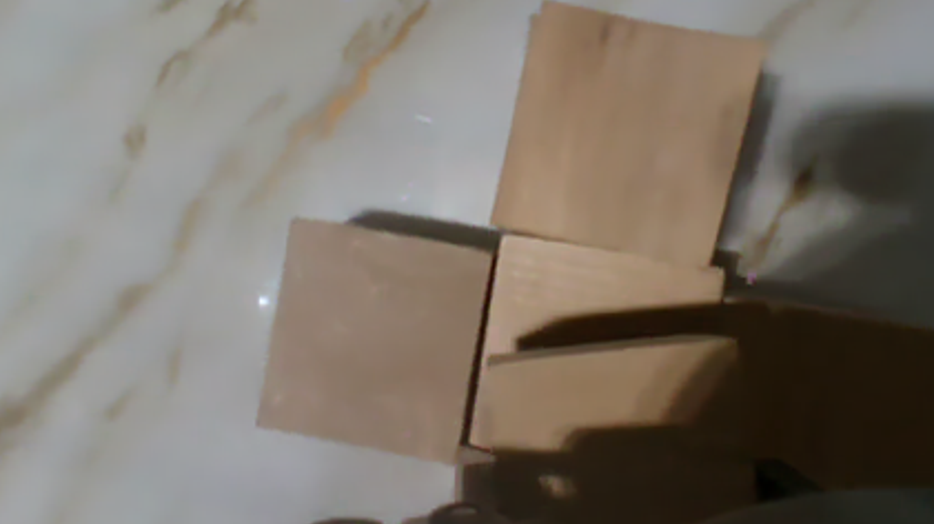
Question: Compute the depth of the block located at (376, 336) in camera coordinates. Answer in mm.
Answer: 274 millimeters

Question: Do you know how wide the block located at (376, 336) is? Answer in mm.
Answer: 55 millimeters

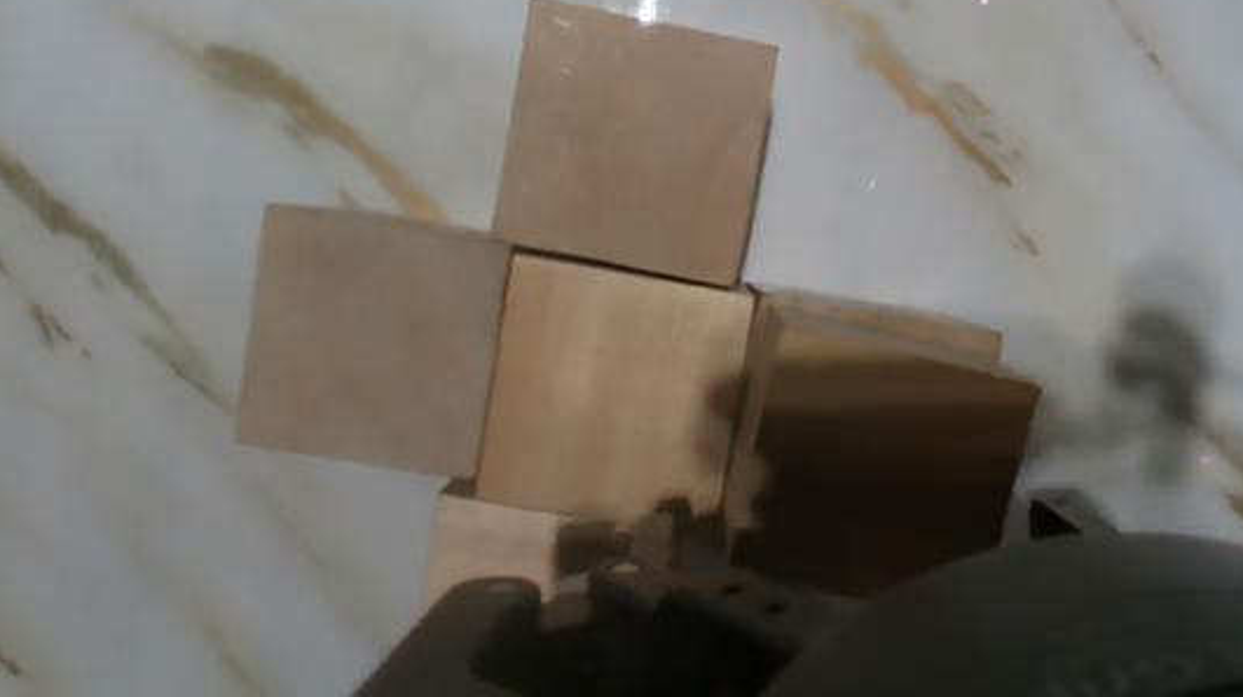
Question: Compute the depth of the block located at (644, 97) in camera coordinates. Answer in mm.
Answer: 244 millimeters

